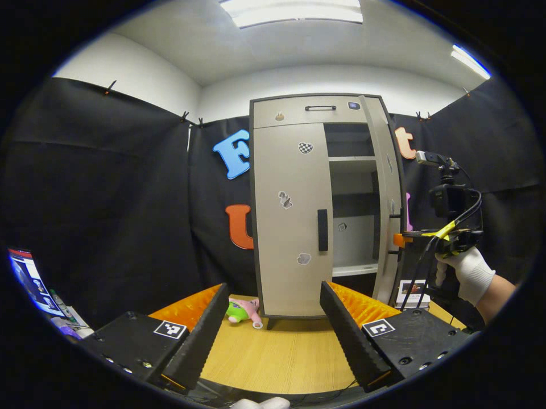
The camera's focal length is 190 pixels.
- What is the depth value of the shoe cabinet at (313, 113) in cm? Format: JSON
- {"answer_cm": 56.3}
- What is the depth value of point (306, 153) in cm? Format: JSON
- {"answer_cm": 56.4}
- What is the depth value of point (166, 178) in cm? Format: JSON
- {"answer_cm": 90.6}
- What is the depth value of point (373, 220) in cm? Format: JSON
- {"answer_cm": 78.1}
